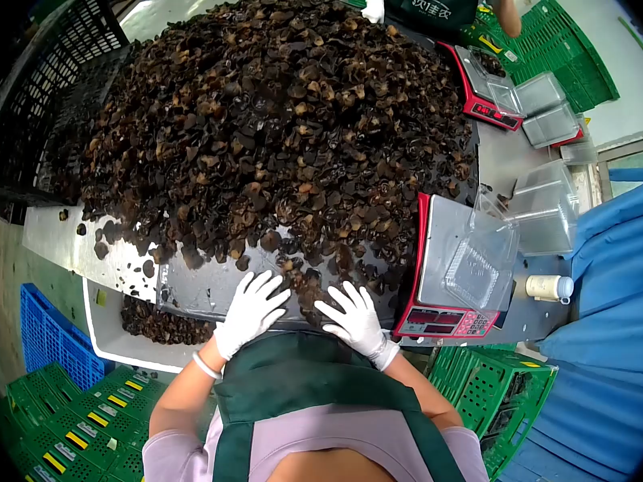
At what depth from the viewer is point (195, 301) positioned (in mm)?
470

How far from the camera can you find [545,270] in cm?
68.3

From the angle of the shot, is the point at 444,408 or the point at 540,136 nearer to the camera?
the point at 444,408

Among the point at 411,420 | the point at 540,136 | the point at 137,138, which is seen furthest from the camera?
the point at 540,136

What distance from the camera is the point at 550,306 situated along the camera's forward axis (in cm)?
66.5

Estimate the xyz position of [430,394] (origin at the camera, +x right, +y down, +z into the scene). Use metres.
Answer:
(0.203, 0.286, 0.363)

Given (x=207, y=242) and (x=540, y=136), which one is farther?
(x=540, y=136)

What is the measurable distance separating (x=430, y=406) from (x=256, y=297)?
385 mm

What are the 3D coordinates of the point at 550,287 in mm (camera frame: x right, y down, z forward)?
(731, 142, 523)

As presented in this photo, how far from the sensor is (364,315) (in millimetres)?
457

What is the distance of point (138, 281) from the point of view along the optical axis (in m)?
0.447

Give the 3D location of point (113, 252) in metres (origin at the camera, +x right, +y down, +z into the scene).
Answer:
(-0.498, 0.024, 0.438)

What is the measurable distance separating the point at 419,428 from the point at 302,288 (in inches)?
13.78

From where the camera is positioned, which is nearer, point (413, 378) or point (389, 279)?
point (413, 378)

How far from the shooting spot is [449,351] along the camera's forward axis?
2.453 ft

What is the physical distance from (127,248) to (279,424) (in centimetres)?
50.7

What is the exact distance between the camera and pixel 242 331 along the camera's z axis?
423 millimetres

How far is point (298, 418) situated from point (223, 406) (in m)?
0.084

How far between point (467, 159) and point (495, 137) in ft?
0.924

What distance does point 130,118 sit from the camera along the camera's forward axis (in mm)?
363

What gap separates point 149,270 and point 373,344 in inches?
19.75

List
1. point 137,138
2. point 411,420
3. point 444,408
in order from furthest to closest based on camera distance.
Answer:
point 137,138 > point 444,408 > point 411,420

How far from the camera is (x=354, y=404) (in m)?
0.214
